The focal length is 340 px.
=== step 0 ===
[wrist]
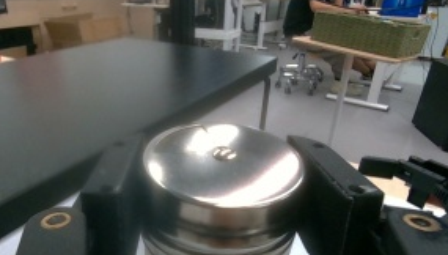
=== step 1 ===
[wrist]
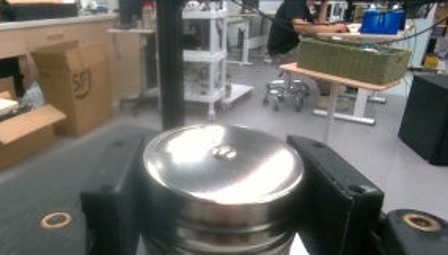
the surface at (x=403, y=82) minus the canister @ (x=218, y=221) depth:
410.7 centimeters.
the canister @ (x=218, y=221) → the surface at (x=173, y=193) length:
1.0 centimeters.
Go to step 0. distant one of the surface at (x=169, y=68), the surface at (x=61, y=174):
The surface at (x=169, y=68).
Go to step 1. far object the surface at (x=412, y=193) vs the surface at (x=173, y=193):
The surface at (x=412, y=193).
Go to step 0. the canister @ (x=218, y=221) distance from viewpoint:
6.2 centimeters.
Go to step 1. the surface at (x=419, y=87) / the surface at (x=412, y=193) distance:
85.1 centimeters.
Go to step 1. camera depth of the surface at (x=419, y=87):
249.9 centimeters.
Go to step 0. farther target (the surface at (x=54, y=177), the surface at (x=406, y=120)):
The surface at (x=406, y=120).
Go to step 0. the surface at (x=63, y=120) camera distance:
17.3 centimeters.
